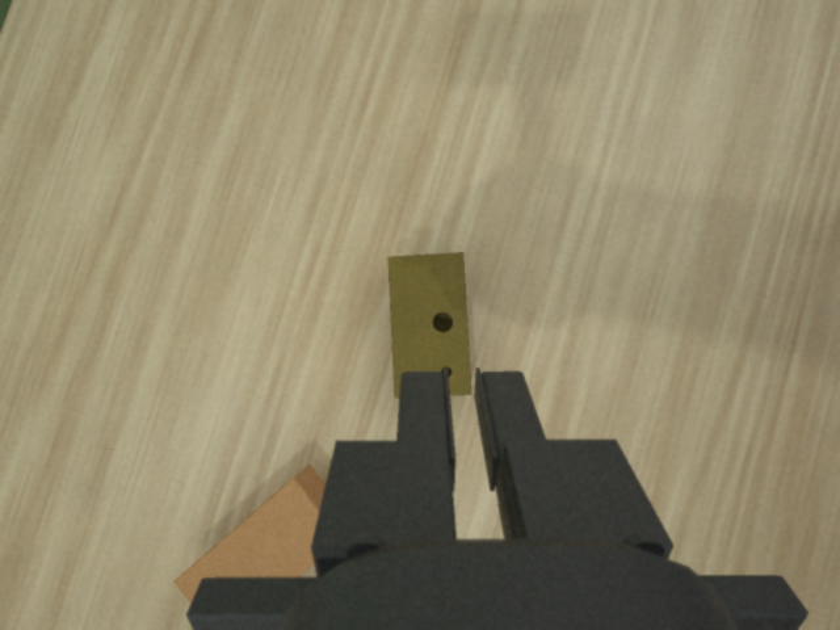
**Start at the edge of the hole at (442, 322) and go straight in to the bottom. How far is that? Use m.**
0.013

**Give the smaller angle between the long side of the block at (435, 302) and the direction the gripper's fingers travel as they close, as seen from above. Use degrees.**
87

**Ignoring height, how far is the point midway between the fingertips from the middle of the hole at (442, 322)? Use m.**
0.020

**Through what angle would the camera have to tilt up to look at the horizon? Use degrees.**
85

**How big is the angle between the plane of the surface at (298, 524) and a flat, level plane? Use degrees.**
0

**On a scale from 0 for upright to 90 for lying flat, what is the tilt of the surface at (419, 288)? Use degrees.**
90

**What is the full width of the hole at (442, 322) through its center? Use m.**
0.010

